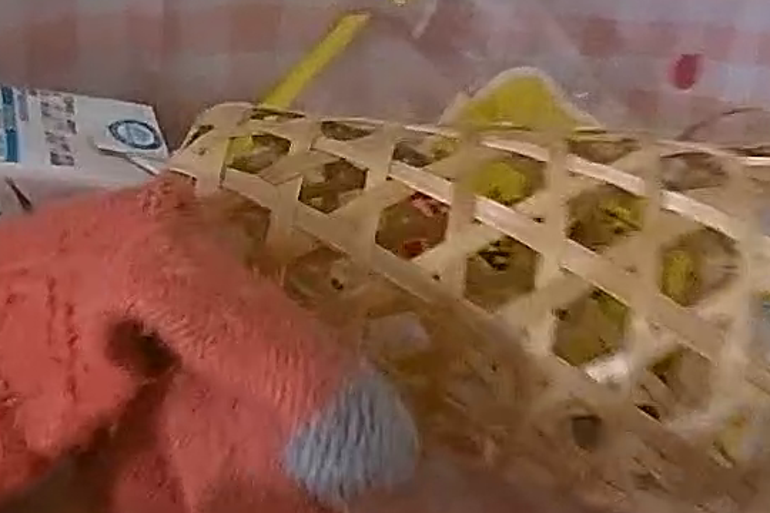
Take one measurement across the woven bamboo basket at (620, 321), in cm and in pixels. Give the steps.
True span ≈ 6.6 cm
Edge pixels: (496, 468), (521, 130)
Apparent span = √((521 − 496)² + (468 − 130)²) = 339 px
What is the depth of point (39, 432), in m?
0.151
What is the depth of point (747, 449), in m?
0.146
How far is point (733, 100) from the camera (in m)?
0.312
